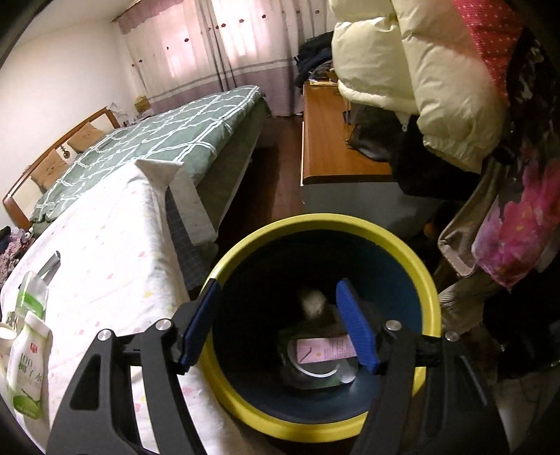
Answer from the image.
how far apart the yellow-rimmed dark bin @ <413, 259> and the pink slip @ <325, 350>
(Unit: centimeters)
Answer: 18.8 cm
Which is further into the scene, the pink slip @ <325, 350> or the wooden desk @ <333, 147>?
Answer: the wooden desk
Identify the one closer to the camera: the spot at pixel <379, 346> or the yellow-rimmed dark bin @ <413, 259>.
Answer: the spot at pixel <379, 346>
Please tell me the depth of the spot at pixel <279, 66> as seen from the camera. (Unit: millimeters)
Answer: 2042 mm
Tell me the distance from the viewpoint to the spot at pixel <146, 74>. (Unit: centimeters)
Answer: 210.3 cm
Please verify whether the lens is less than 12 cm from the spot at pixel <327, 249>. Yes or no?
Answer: no
